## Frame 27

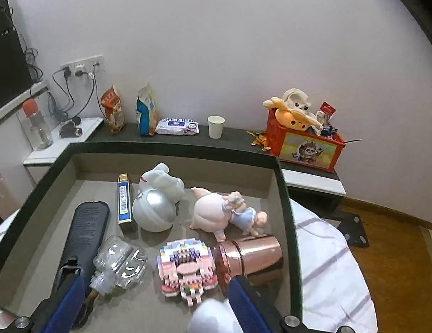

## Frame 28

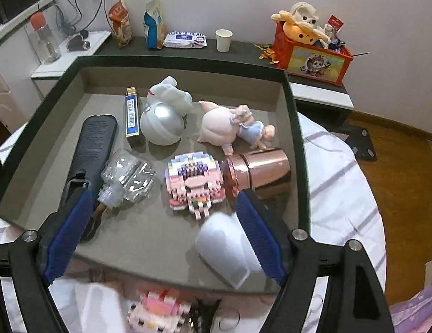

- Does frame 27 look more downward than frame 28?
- No.
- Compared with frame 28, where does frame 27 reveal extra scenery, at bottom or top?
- Top.
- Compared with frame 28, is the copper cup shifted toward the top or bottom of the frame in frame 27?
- Bottom.
